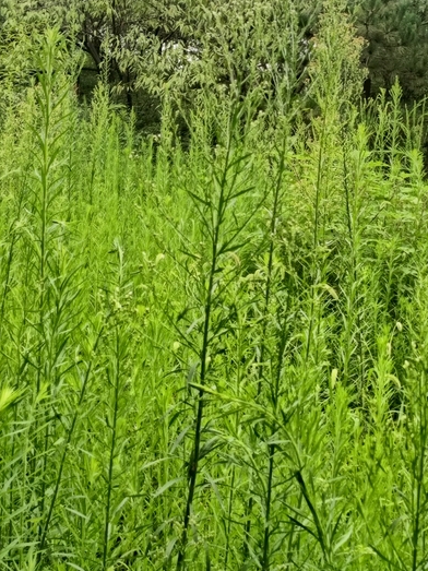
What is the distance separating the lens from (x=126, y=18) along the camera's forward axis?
9.19 m

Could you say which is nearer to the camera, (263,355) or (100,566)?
(100,566)

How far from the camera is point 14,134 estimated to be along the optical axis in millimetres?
3429

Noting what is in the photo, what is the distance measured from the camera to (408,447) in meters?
1.40

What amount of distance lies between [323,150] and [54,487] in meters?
0.84

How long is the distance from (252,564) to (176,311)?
0.72 meters

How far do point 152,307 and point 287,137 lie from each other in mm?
936

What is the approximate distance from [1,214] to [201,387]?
1870 millimetres

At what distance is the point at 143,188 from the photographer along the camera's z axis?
3.99m

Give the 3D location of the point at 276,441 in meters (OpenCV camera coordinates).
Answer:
(0.08, 0.19, 0.87)

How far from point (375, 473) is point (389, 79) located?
690 centimetres

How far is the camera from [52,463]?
4.60 ft

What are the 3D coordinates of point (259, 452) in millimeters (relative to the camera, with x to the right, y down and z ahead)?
(70, 249, 1078)

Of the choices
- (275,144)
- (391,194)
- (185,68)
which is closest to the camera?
(275,144)

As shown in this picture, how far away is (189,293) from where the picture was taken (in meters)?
1.16

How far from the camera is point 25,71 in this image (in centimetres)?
739

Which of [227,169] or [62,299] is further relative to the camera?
[62,299]

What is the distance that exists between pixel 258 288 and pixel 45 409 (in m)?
0.44

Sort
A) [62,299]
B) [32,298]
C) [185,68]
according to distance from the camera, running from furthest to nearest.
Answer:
[185,68] → [32,298] → [62,299]

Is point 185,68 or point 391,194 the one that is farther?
point 185,68

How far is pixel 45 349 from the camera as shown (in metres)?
1.36

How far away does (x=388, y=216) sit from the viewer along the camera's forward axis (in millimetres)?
3011

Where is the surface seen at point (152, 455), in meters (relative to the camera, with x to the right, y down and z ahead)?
(-0.13, 0.36, 1.56)
